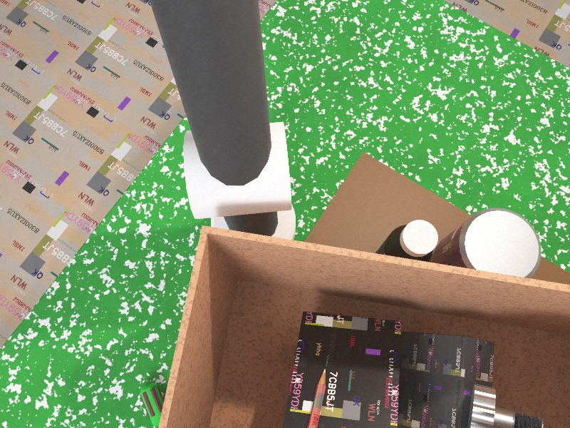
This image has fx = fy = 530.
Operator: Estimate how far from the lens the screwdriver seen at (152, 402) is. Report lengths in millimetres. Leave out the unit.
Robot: 530
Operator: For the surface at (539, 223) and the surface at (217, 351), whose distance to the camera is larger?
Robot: surface at (539, 223)
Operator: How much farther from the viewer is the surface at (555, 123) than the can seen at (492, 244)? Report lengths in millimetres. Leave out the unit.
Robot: 152
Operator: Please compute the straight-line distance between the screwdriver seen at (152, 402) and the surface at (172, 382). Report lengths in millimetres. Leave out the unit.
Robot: 214
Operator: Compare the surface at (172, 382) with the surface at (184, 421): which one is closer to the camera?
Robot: surface at (172, 382)
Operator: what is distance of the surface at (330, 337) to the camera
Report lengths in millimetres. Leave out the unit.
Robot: 480
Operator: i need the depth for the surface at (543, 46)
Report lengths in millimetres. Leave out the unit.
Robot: 1389
